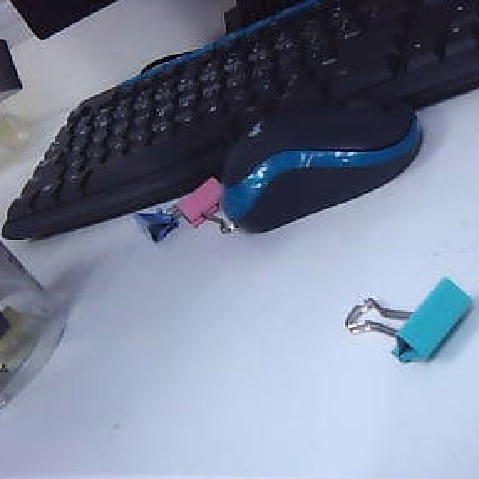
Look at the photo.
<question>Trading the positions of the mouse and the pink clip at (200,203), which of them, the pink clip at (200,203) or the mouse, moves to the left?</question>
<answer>The mouse.</answer>
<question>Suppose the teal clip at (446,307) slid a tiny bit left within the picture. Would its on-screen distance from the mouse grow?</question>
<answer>No.</answer>
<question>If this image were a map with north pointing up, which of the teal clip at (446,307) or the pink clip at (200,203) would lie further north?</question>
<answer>The pink clip.</answer>
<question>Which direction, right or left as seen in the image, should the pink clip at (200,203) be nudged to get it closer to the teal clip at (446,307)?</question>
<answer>Right.</answer>
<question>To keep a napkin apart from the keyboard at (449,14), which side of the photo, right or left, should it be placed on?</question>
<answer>Left.</answer>
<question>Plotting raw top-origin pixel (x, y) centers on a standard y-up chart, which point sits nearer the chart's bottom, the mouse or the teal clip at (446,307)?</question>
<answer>The mouse.</answer>
